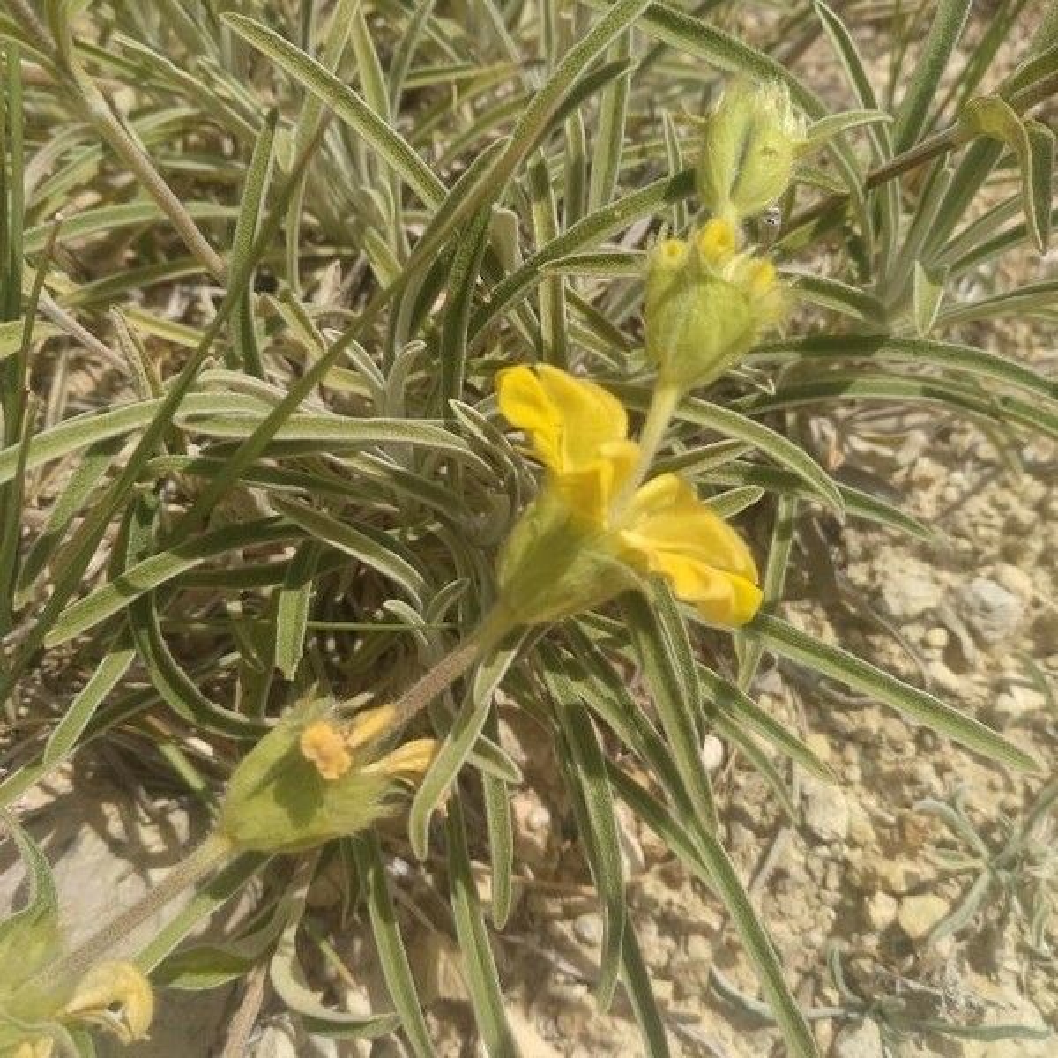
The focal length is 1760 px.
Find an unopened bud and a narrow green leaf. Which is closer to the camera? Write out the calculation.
Unopened bud: at (706, 305), depth ~ 22.5 cm
Narrow green leaf: at (595, 827), depth ~ 27.6 cm
Compare the depths: 22.5 < 27.6
Answer: unopened bud
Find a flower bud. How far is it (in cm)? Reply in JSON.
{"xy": [318, 778], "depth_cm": 22.7}
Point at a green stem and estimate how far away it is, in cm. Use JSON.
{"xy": [138, 912], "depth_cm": 21.7}
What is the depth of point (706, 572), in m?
0.215
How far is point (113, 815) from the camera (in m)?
0.306
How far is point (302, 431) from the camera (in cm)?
26.2
